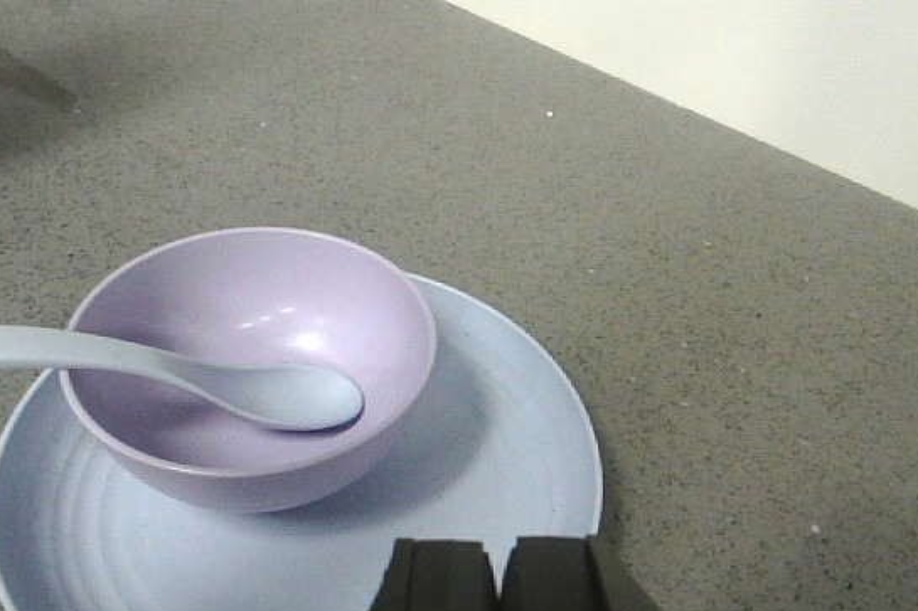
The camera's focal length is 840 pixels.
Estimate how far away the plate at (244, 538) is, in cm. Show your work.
Physical span ≈ 21.1 cm
Edges: (1, 601), (597, 449)
Apparent span = √((597 - 1)² + (601 - 449)²) = 615 px
Depth = focal length · physical span / apparent span = 840 · 21.1 / 615 = 28.8 cm
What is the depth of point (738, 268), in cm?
48.4
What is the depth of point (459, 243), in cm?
46.3
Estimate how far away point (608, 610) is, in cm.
9.1
